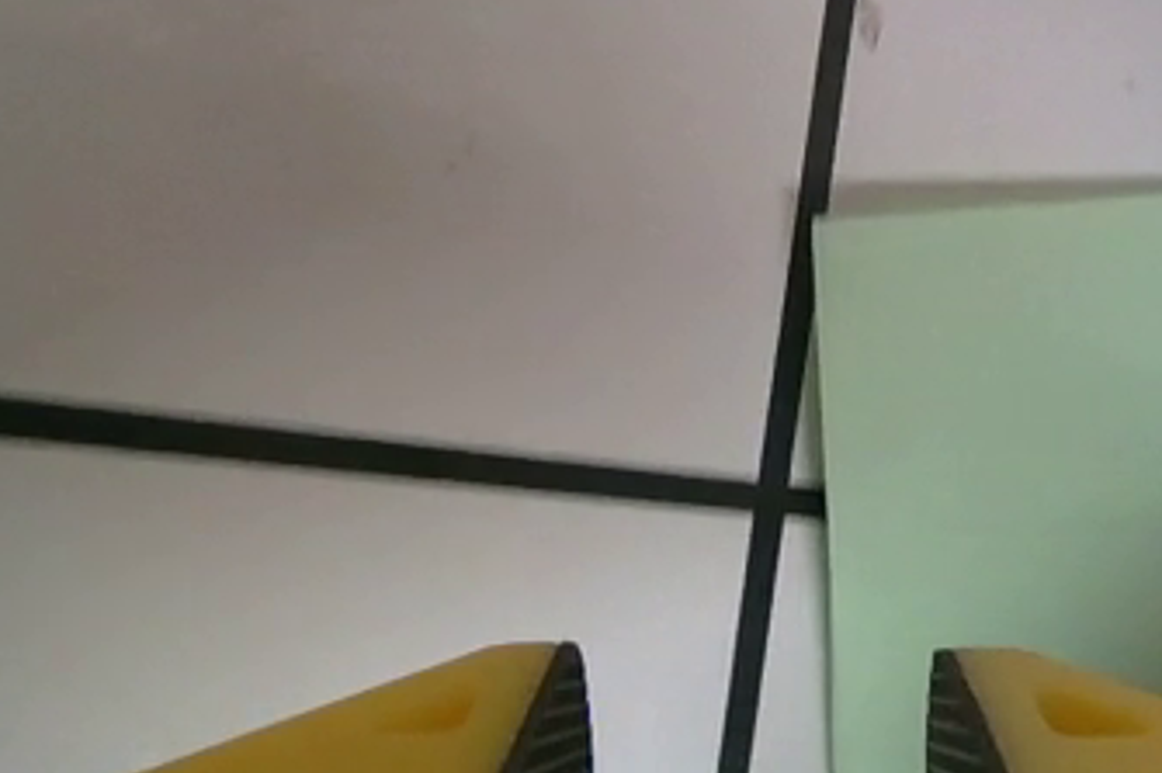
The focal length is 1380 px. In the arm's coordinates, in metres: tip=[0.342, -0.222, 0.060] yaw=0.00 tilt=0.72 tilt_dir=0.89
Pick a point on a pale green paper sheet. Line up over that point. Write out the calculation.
Pale green paper sheet: pixel (1115, 480)
Spot straight below the gripper: (509, 582)
Error right in the picture ≈ 0.080 m
Error up in the picture ≈ 0.007 m
Picture right, in the arm's axes = (cos(yaw), sin(yaw)) = (cos(0.00), sin(0.00)) = (1.000, 0.000)
Picture up, in the arm's axes = (-sin(yaw), cos(yaw)) = (0.000, 1.000)
Move = error right × picture right + error up × picture up = 0.080 × (1.000, 0.000) + 0.007 × (0.000, 1.000) = (0.080, 0.007) m
New position = tip + move = (0.342, -0.222) + (0.080, 0.007) = (0.422, -0.215) m
Distance to move = √(0.080² + 0.007²) = 0.080 m
Lined up to begin with (within 0.02 m)? 0.080 ≥ 0.02, so no
